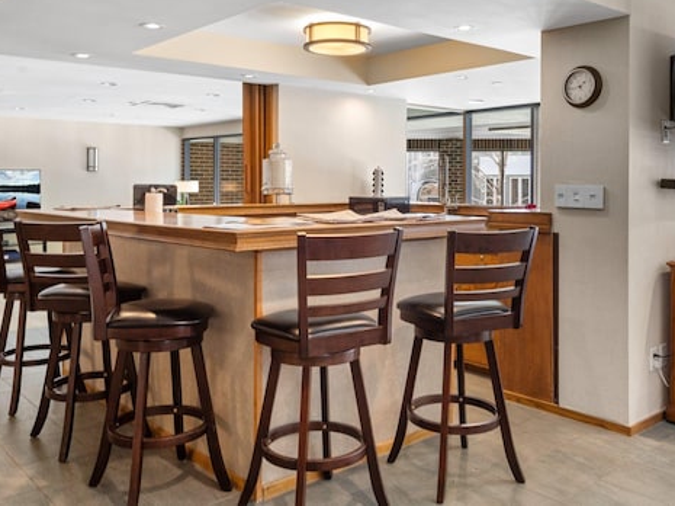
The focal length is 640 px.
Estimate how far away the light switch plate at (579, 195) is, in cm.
339.6
